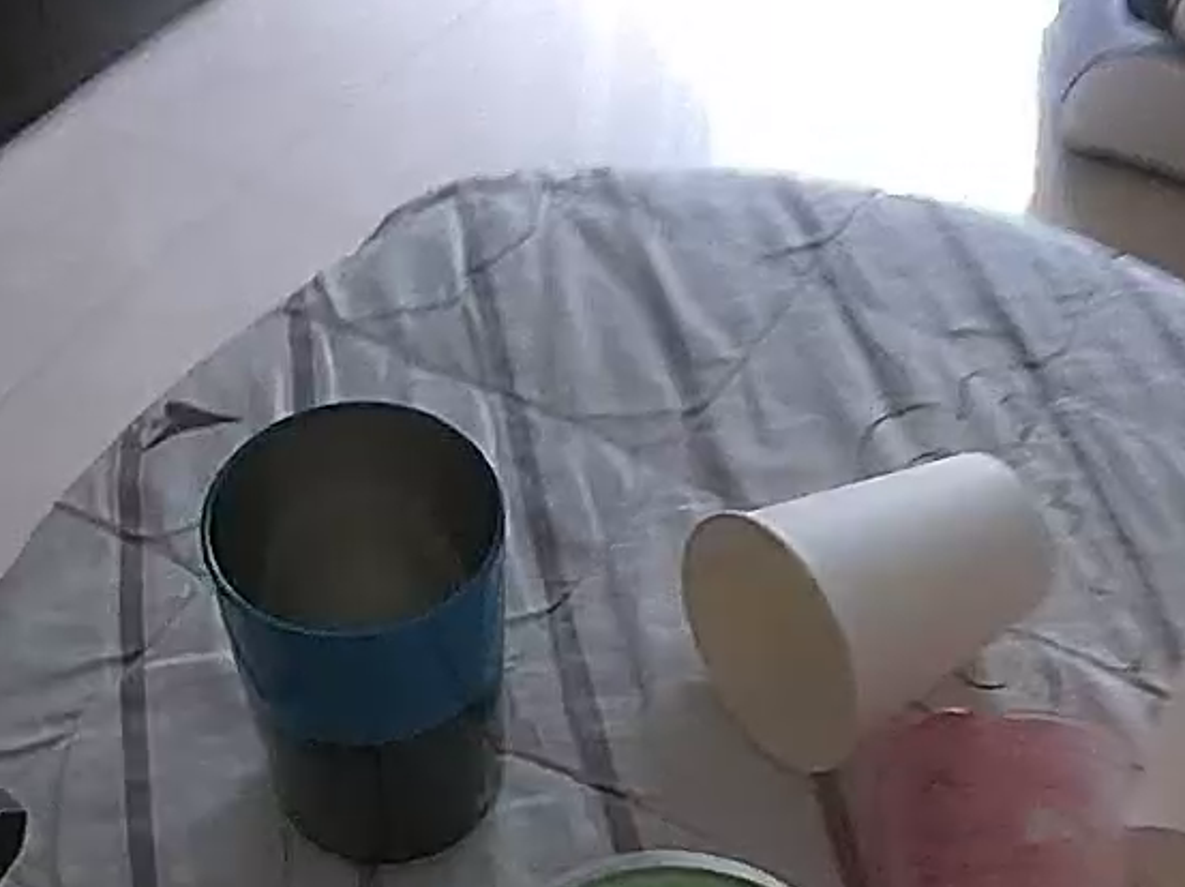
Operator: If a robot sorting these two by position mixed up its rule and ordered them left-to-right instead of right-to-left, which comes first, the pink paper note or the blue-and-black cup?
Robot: the blue-and-black cup
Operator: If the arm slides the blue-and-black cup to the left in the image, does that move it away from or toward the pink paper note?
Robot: away from
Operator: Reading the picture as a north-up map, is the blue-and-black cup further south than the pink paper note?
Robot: no
